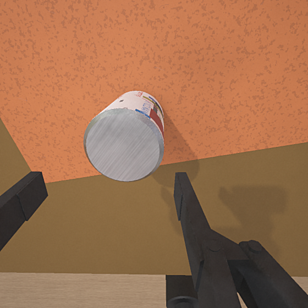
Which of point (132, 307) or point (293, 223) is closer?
point (293, 223)

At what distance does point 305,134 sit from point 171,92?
0.665 feet

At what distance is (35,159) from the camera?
30.1 centimetres

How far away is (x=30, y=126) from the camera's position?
0.275 metres

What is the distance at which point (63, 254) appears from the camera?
41.4 cm

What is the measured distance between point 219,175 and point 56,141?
0.876 ft

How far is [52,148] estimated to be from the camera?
29.1cm

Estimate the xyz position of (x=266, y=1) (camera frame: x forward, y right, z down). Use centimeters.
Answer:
(19.8, 12.2, -16.5)

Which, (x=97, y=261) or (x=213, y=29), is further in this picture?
(x=97, y=261)

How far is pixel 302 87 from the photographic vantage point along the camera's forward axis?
9.26 inches

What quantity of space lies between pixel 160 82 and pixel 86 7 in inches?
4.59

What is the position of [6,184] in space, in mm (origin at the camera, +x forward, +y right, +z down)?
(330, -266, 56)

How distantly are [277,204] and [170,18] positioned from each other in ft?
1.103

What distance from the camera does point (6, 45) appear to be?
0.228 metres

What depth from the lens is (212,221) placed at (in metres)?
0.349

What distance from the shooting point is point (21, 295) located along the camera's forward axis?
204.6cm

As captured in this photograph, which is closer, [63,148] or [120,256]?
[63,148]

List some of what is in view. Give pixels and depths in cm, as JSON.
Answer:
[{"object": "can", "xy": [126, 138], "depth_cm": 15.8}]
